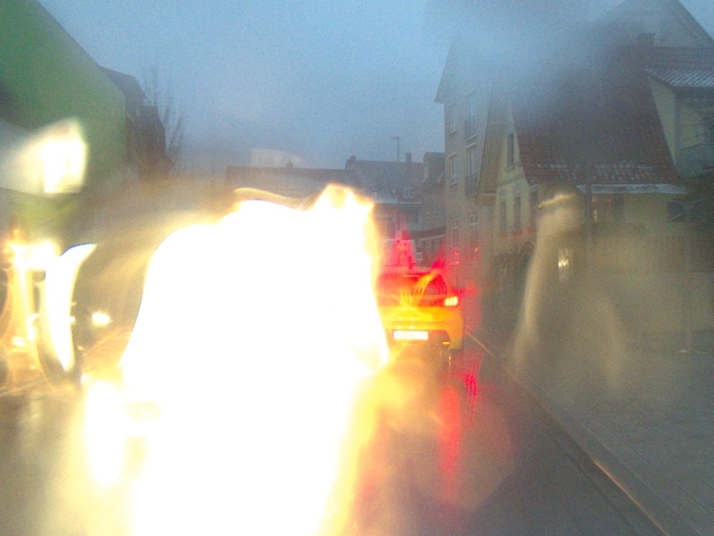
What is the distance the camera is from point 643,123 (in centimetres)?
3114

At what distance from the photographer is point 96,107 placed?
38841 mm

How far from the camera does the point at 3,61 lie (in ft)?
125

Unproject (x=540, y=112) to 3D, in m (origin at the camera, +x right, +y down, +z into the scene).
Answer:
(6.44, -5.20, 31.04)

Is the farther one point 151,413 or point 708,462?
point 151,413

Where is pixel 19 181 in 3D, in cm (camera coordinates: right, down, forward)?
(-898, -220, 2469)

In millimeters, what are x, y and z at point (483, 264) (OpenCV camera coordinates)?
(6330, -174, 44416)

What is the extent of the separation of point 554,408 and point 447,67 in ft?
136

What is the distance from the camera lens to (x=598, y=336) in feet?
57.9

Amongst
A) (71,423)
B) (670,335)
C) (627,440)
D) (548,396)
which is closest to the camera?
(627,440)

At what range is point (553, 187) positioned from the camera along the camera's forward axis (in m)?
29.3

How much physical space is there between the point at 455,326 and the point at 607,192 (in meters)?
16.7

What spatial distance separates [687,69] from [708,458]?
2935cm

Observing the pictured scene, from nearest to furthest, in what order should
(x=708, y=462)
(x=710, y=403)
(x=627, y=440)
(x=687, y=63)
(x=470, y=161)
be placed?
(x=708, y=462) < (x=627, y=440) < (x=710, y=403) < (x=687, y=63) < (x=470, y=161)

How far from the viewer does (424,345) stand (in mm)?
12981

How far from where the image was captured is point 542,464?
22.5 feet

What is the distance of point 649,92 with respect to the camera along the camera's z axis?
31974 mm

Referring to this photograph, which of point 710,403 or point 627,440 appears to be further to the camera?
point 710,403

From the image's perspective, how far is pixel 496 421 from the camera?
8.77 meters

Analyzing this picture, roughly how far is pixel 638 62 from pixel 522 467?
2909cm

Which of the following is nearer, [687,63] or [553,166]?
[553,166]

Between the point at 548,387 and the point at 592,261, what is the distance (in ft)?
24.0

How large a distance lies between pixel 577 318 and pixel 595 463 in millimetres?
13505
